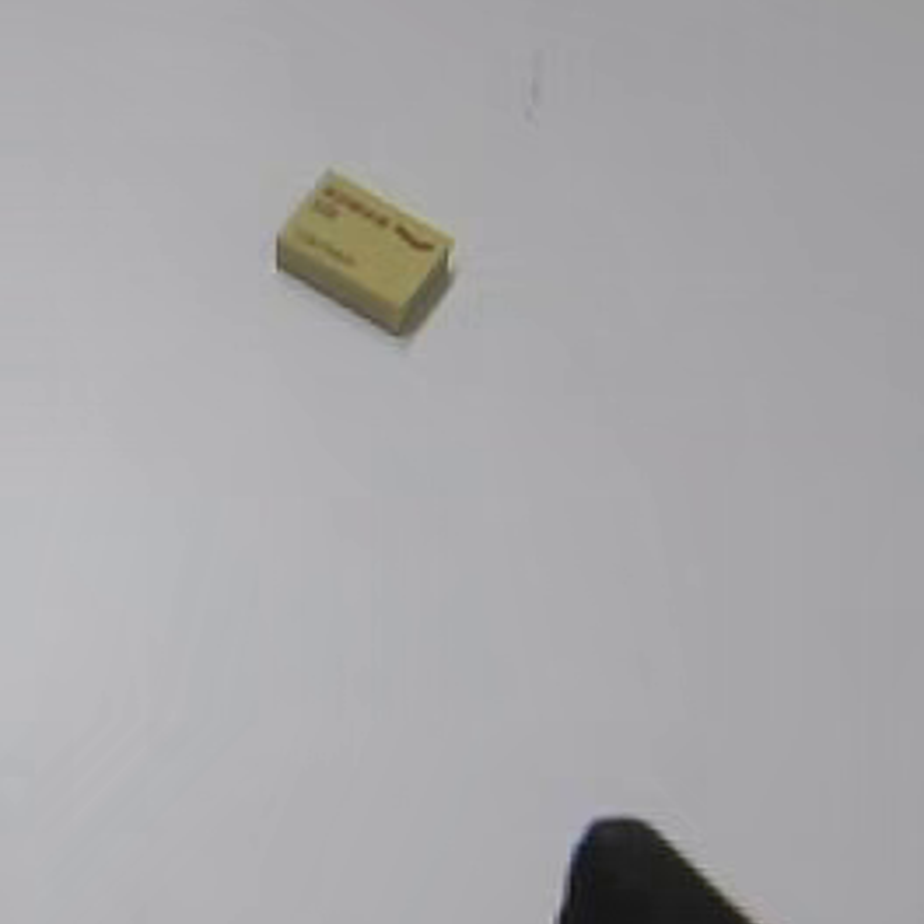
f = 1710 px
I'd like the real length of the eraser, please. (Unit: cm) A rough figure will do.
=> Around 3 cm, longest side.
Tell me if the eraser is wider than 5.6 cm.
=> No.
